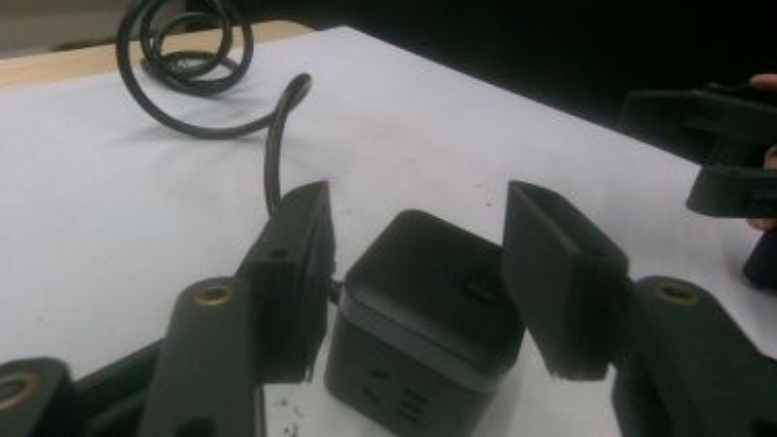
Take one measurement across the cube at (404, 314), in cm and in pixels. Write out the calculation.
Real size: about 5.6 cm
Opposite edges: (346, 278), (504, 375)
Apparent size = sqrt((504 - 346)^2 + (375 - 278)^2) = 185 px
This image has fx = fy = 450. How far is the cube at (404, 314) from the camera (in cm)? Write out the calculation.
Distance = focal length * real size / apparent size = 450 * 5.6 / 185 = 13.6 cm
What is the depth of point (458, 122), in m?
0.404
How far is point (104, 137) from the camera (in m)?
0.280
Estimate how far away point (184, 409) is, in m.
0.049
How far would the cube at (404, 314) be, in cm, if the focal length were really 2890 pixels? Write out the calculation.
Distance = focal length * real size / apparent size = 2890 * 5.6 / 185 = 87.5 cm
